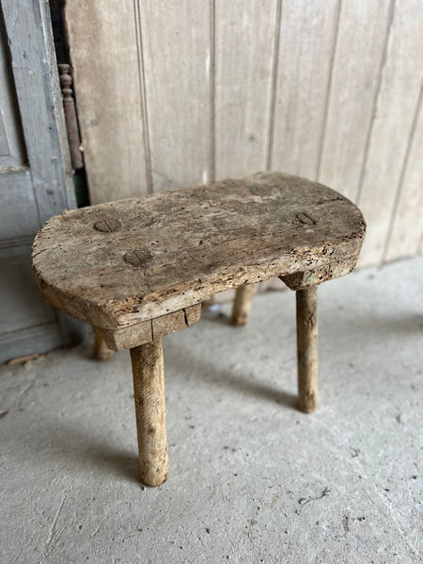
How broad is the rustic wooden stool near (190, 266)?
Around 427 millimetres.

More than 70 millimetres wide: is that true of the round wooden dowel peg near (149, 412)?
No.

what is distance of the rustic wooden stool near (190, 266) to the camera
Around 961 millimetres.

